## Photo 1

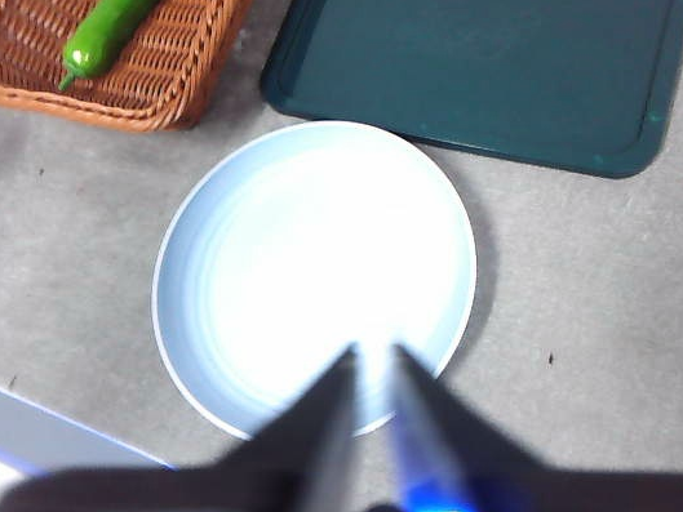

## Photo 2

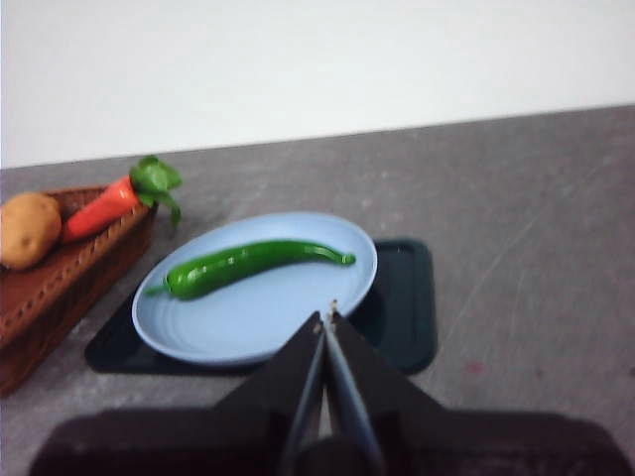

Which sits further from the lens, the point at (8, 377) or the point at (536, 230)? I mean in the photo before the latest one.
The point at (8, 377)
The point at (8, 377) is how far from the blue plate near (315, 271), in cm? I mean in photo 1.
22.3 centimetres
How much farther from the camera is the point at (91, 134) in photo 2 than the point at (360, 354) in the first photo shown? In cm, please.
48.1 centimetres
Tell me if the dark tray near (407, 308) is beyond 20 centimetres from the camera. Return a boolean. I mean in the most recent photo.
True
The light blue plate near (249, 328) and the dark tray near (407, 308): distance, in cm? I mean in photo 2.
12.3 centimetres
